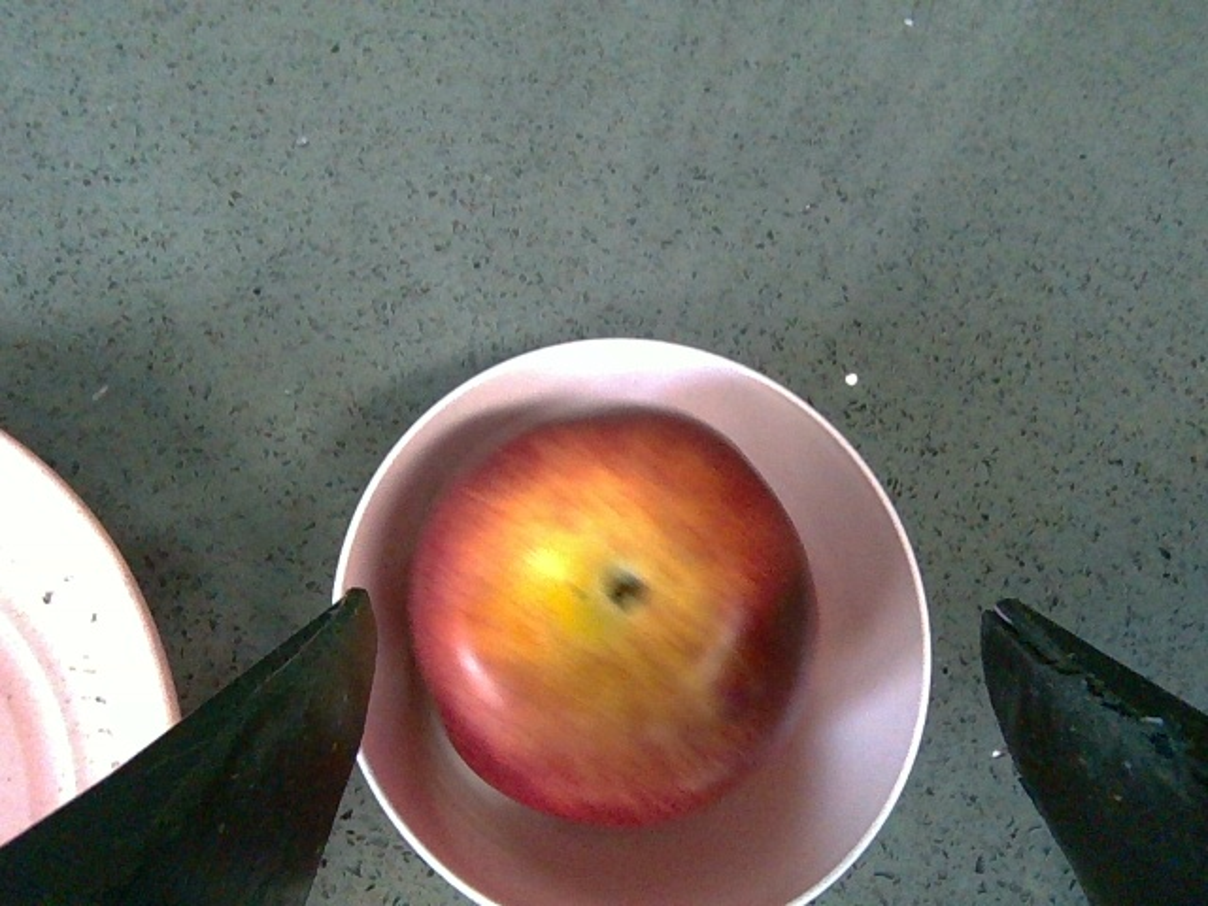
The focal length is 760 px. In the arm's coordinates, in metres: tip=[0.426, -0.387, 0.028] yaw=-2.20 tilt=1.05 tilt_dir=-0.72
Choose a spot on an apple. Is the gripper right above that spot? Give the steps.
Apple: at (610, 595)
Where the gripper would land: (645, 650)
Error right in the image ~ -0.006 m
Error up in the image ~ 0.008 m
Image right, in the arm's axes = (cos(yaw), sin(yaw)) = (cos(-2.20), sin(-2.20)) = (-0.589, -0.808)
Image up, in the arm's axes = (-sin(yaw), cos(yaw)) = (0.808, -0.589)
Move = error right * image right + error up * image up = -0.006 * (-0.589, -0.808) + 0.008 * (0.808, -0.589) = (0.010, 0.000) m
Target = tip + move = (0.426, -0.387) + (0.010, 0.000) = (0.436, -0.387) m
Length of the move = sqrt(0.010**2 + 0.000**2) = 0.010 m
Lined up (within 0.02 m)? 0.010 < 0.02, so yes
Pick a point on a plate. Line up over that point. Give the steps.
Plate: at (85, 678)
Where the gripper would land: (645, 650)
Error right in the image ~ -0.106 m
Error up in the image ~ 0.006 m, ignoring height (the point only appears below the landing spot because of the viewpoint)
Image right, in the arm's axes = (cos(yaw), sin(yaw)) = (cos(-2.20), sin(-2.20)) = (-0.589, -0.808)
Image up, in the arm's axes = (-sin(yaw), cos(yaw)) = (0.808, -0.589)
Move = error right * image right + error up * image up = -0.106 * (-0.589, -0.808) + 0.006 * (0.808, -0.589) = (0.067, 0.082) m
Target = tip + move = (0.426, -0.387) + (0.067, 0.082) = (0.493, -0.305) m
Length of the move = sqrt(0.067**2 + 0.082**2) = 0.106 m
Already lined up (within 0.02 m)? 0.106 >= 0.02, so no
